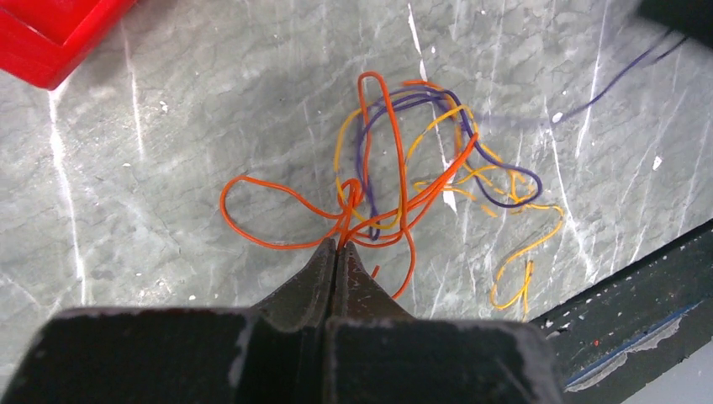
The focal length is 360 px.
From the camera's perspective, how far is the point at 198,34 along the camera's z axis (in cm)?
15.3

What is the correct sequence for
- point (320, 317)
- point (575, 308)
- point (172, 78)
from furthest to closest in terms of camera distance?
point (575, 308) → point (172, 78) → point (320, 317)

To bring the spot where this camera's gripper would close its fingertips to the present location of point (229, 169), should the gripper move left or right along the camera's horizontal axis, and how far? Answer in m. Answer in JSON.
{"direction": "left", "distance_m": 0.053}

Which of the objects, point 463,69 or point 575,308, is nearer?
point 463,69

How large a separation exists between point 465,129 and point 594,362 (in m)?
0.231

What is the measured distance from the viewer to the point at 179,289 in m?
0.173

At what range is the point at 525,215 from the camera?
0.234 m

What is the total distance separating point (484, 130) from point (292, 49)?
11.6 centimetres

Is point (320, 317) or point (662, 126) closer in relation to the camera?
point (320, 317)

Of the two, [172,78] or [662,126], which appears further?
[662,126]

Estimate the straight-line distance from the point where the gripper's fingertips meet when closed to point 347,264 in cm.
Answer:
3.8

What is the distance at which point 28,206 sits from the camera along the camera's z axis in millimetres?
146

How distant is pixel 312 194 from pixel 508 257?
0.455 feet

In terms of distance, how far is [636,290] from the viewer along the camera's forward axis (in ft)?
0.947

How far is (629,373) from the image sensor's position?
0.303m

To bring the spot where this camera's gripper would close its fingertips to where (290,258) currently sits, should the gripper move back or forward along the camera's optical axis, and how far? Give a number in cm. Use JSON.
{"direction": "forward", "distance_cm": 3.9}

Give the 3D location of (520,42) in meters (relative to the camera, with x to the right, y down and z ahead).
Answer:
(0.095, -0.092, 0.206)

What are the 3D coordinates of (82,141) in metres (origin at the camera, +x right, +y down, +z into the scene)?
(-0.112, -0.026, 0.148)

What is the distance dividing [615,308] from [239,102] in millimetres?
312

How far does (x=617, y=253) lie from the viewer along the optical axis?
0.894 ft

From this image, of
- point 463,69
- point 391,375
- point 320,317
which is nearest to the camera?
point 391,375

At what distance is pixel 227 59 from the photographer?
6.26 inches

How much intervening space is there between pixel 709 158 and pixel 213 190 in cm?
36.7

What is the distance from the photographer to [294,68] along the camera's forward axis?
169 mm

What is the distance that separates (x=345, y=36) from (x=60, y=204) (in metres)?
0.145

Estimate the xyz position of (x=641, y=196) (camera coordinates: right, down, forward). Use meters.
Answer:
(0.214, -0.006, 0.268)

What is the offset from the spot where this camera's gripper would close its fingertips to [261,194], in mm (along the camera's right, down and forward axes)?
(-40, -22, 27)
